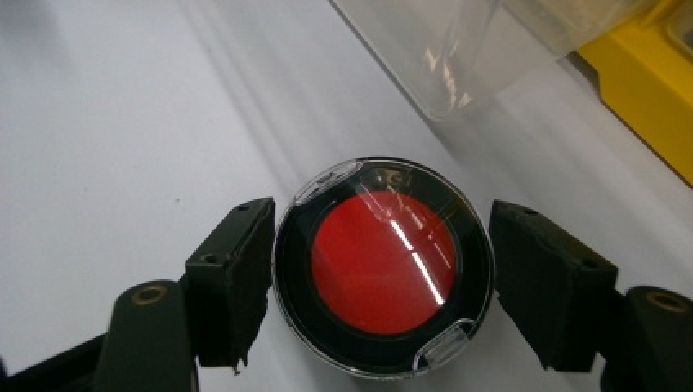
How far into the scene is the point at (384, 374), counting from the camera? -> 7.4 cm
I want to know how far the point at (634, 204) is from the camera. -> 13.2 cm
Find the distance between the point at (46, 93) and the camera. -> 16.0 cm
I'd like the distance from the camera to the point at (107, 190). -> 14.1 cm
